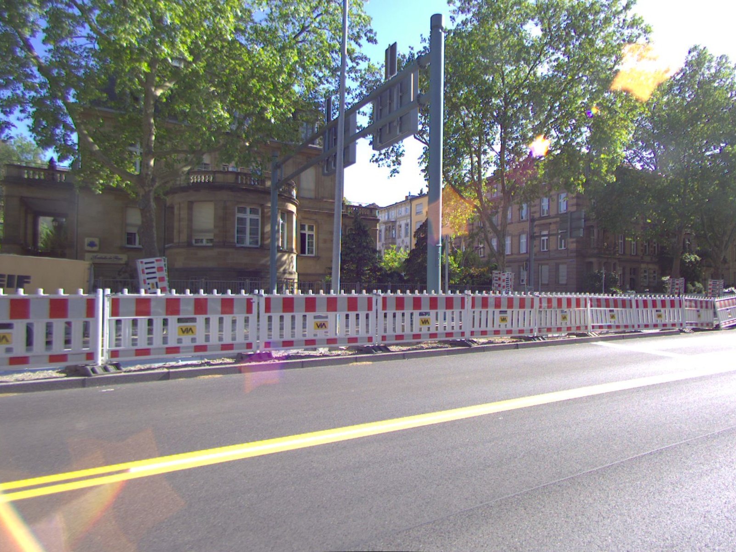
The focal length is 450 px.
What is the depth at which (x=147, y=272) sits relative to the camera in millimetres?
18681

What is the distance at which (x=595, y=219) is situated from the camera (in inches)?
1781

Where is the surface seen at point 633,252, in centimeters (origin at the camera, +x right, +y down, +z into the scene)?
(3136, -271, 5292)

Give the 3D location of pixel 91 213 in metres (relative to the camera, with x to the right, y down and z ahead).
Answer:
(-15.64, -3.38, 26.05)

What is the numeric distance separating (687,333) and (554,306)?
502cm

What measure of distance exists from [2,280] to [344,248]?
56.4 ft

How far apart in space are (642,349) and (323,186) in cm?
2665

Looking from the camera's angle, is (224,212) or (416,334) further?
(224,212)

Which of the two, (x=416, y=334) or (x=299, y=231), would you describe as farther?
(x=299, y=231)

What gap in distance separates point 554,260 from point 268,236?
36.2m

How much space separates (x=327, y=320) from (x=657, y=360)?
14854 millimetres

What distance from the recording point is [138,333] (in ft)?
53.5

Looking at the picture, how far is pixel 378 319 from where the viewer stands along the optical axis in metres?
22.7

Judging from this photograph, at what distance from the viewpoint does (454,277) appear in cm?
3357

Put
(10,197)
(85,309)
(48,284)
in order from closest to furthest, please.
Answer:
1. (85,309)
2. (48,284)
3. (10,197)

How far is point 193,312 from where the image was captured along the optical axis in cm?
718

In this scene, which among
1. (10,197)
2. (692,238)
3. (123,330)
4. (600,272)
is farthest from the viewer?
(692,238)

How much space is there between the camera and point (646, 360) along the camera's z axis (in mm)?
8362

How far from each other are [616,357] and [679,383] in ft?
7.00

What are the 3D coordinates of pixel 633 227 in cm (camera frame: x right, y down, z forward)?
(2636, -469, 4444)

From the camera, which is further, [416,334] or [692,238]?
[692,238]

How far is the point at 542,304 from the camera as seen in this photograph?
10.8 m

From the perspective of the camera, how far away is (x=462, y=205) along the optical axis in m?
33.4
